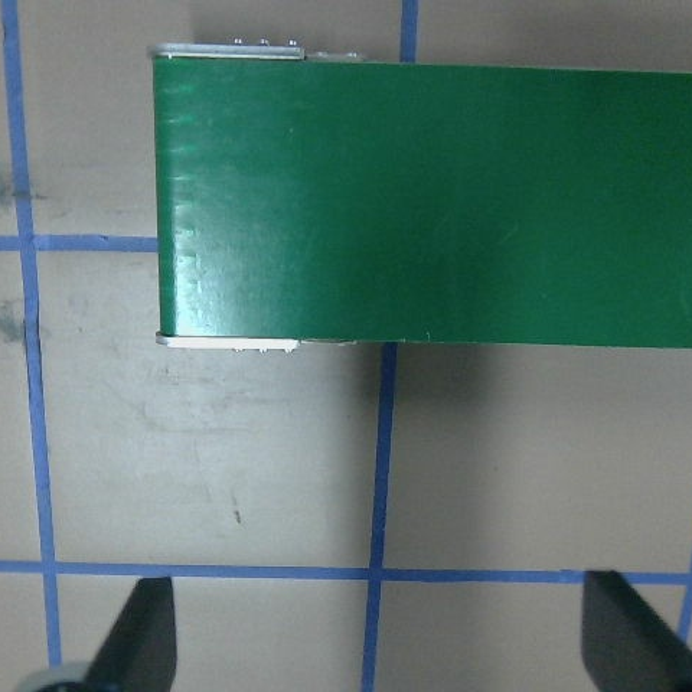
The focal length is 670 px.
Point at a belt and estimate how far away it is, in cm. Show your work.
Location: (462, 202)
Opposite edges: (460, 341), (469, 66)
Span in the image = √((469 - 460)² + (341 - 66)²) = 275 px
Physical span ≈ 14.6 cm
Depth = focal length × physical span / span in the image = 670 × 14.6 / 275 = 35.6 cm
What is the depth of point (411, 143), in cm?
35.4
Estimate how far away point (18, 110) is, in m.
0.416
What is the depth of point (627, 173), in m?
0.359
